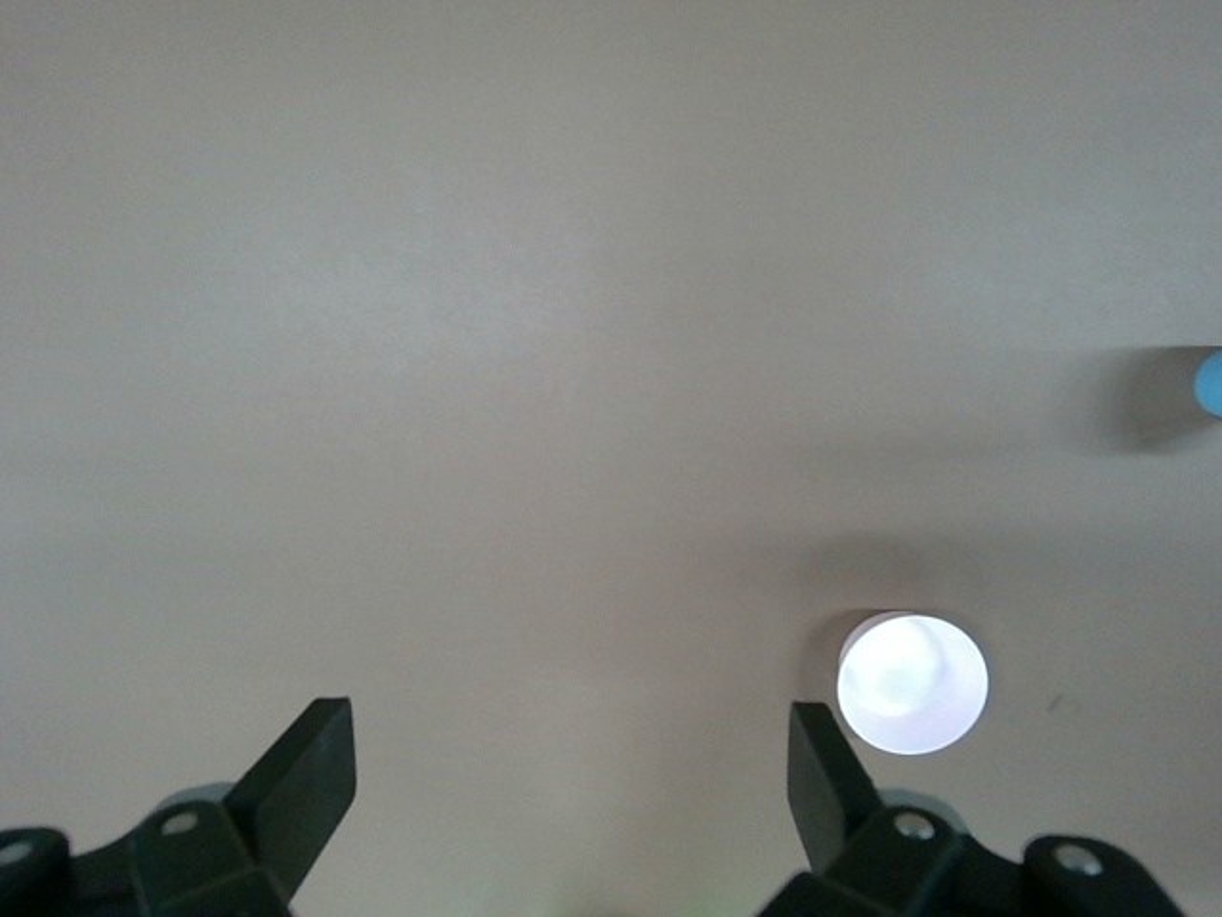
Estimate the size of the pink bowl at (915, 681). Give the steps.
True span: about 11.9 cm
Opposite edges: (837, 684), (990, 684)
Span in pixels = 990 - 837 = 153 px
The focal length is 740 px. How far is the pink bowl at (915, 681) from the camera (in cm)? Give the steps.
Depth = focal length * true span / span in pixels = 740 * 11.9 / 153 = 57.6 cm
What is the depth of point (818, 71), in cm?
56.4
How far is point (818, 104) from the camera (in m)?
0.57
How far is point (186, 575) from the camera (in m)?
0.65
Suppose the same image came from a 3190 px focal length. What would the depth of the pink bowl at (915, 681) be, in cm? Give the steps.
Depth = focal length * true span / span in pixels = 3190 * 11.9 / 153 = 248.1 cm
